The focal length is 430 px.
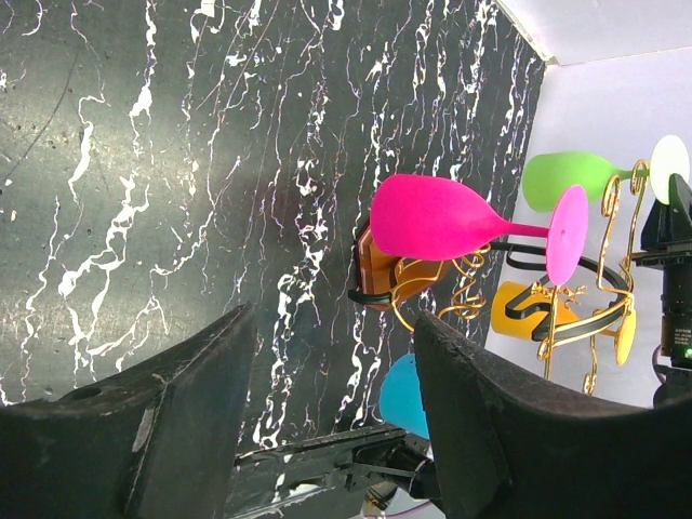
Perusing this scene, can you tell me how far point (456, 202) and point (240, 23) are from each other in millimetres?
266

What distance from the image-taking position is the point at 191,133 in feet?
1.27

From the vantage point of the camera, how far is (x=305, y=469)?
56.5cm

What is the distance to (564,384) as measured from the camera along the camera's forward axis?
0.77m

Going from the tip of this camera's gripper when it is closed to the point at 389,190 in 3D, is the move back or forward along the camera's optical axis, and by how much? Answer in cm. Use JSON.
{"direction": "forward", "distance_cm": 24.5}

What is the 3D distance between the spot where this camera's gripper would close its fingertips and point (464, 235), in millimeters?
240

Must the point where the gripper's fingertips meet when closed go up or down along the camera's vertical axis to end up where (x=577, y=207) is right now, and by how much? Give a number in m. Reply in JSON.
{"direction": "up", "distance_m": 0.060}

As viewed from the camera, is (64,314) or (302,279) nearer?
(64,314)

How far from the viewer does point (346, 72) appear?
499mm

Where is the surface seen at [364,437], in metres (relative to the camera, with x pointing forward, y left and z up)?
(0.634, -0.040, -0.262)

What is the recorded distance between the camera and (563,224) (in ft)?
1.00

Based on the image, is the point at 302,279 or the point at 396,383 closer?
the point at 396,383

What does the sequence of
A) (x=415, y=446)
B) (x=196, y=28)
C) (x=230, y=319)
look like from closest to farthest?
(x=230, y=319)
(x=196, y=28)
(x=415, y=446)

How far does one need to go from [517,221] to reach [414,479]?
1.746 ft

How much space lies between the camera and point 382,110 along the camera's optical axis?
55.0cm

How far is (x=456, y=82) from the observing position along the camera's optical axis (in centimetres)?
64.9

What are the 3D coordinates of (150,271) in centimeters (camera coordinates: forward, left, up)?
(38.3, 17.0, -0.9)

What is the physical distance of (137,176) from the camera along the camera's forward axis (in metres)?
0.36

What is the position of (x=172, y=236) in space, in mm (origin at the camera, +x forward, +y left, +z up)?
(392, 154, 24)

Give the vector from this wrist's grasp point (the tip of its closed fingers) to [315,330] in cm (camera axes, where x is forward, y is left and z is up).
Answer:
(38.5, 2.7, -6.6)

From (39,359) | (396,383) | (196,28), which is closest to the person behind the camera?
(39,359)

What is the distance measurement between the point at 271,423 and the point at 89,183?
33.4 cm

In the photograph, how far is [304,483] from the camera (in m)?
0.57

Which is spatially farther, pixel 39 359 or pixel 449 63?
pixel 449 63

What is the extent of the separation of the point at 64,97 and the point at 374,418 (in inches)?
21.98

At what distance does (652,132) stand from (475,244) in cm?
62.1

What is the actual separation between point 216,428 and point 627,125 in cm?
92.1
